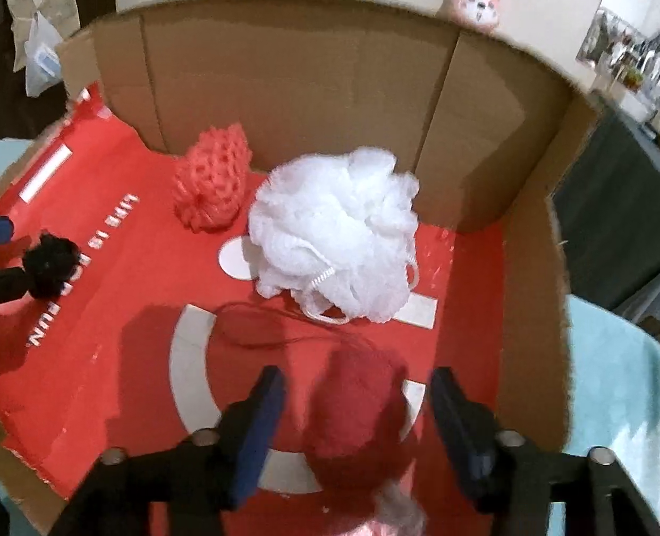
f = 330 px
how far away is the spot at pixel column 191, row 180 from the camera in this shot
In centimeters, please. Number only.
Answer: 16.8
how far is the spot at pixel column 172, row 473 from the spot at pixel column 310, row 313 in real life
In centimeters, please. Number only.
Answer: 11.4
How far would I have to move to get from the spot at pixel column 349, row 524 to the spot at pixel column 396, row 39 in a straight line in centimeters? Number only.
Answer: 24.0
For this image, determine the depth of the spot at pixel column 530, row 256. In centimeters, please. Number only.
Answer: 14.7
